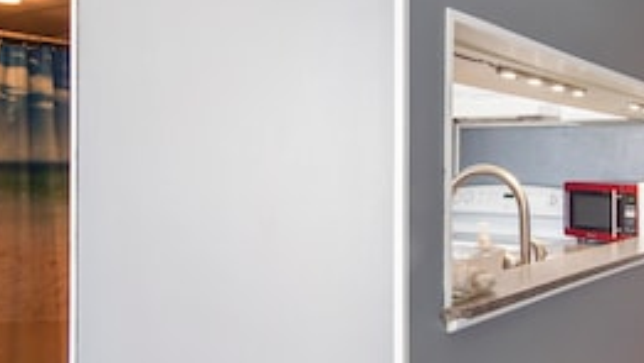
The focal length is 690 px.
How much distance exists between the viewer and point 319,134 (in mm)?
1090

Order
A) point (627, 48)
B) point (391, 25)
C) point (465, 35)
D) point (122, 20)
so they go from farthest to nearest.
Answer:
1. point (627, 48)
2. point (122, 20)
3. point (465, 35)
4. point (391, 25)

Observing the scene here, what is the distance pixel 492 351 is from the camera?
1.20 m

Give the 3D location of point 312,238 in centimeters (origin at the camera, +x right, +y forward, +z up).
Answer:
(-1, 110, -9)

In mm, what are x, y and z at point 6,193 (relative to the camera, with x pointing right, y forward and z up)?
(-1649, 3893, -69)

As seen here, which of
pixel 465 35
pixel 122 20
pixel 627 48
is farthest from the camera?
pixel 627 48

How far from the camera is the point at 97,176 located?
1499 millimetres

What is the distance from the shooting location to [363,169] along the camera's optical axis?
1035mm

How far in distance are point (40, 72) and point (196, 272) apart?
3091 mm

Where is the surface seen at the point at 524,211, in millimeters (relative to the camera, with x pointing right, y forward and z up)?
(440, 1453, -64)

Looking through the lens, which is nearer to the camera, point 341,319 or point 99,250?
point 341,319

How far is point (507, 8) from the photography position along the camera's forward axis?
1.26 m

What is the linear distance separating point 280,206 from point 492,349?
45 centimetres

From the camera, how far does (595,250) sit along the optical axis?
1894 millimetres

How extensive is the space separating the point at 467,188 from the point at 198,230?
2.45 metres

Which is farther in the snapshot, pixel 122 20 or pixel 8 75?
pixel 8 75

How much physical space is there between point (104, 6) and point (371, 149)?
75 cm

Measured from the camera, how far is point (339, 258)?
1060 millimetres

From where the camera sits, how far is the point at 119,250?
144cm

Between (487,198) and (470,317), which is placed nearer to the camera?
(470,317)

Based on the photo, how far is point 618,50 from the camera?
178 cm

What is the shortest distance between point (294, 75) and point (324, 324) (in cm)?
40

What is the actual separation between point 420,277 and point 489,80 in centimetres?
89
